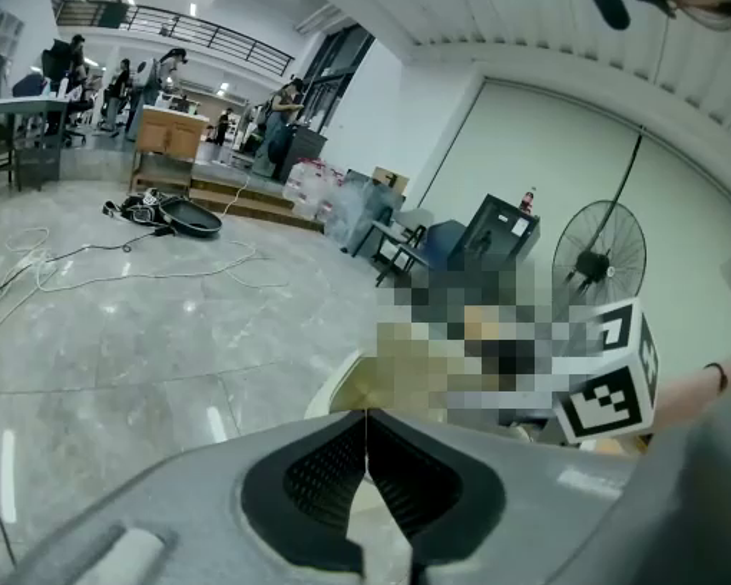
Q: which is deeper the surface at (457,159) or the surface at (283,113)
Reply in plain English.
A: Measured from the camera, the farther of the surface at (457,159) and the surface at (283,113) is the surface at (283,113).
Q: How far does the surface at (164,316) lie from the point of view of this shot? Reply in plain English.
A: The depth at the surface at (164,316) is 0.66 m.
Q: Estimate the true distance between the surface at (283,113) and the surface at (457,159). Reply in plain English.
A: distance from the surface at (283,113) to the surface at (457,159) is roughly 2.48 m
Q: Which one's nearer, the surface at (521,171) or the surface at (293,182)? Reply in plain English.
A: Measured from the camera, the closer of the surface at (521,171) and the surface at (293,182) is the surface at (521,171).
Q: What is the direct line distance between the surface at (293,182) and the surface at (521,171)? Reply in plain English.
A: The Euclidean distance from the surface at (293,182) to the surface at (521,171) measures 2.41 m.
